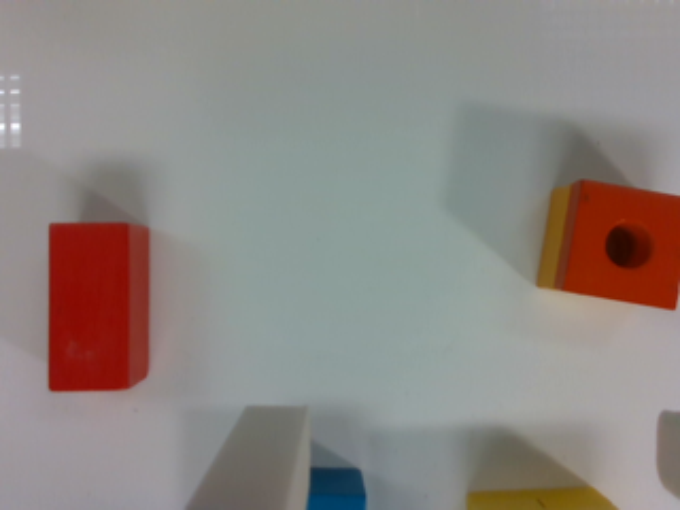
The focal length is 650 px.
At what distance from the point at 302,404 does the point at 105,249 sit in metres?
0.10

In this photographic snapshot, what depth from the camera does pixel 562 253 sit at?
235 millimetres

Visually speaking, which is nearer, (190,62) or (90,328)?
(90,328)

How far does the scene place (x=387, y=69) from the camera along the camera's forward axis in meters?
0.26

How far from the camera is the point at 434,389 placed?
258 mm

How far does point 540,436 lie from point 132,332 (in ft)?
0.53

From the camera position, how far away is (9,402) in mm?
259

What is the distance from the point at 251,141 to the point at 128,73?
0.06m

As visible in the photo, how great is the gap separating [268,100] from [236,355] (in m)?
0.10

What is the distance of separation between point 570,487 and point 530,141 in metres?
0.14

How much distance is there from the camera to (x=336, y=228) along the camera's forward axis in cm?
25.8

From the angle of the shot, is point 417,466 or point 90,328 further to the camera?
point 417,466

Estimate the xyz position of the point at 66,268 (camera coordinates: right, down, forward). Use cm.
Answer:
(-9.7, 0.5, 23.2)

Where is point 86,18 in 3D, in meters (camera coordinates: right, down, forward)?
(-0.100, -0.093, 0.258)

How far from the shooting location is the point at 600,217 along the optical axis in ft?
0.75

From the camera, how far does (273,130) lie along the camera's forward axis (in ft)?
0.85

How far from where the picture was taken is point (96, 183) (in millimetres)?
259

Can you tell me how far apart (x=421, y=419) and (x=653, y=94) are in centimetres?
15.7

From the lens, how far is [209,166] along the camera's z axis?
0.848ft

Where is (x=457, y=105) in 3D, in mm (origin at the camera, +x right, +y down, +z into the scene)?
(46, -59, 258)

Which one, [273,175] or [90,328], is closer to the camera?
[90,328]
